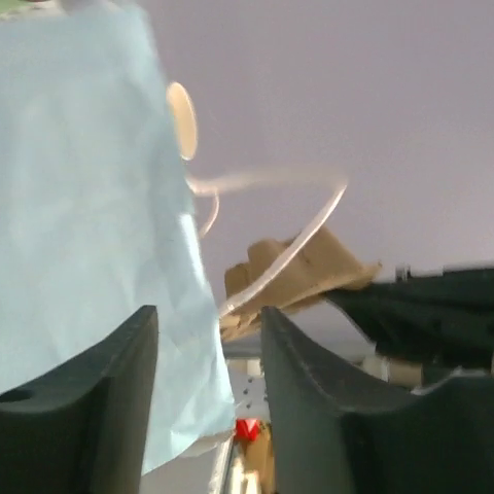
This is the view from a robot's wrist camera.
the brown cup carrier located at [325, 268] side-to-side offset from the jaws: Right: 3.0 in.
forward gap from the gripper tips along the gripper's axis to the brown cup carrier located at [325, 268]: 4.2 in.
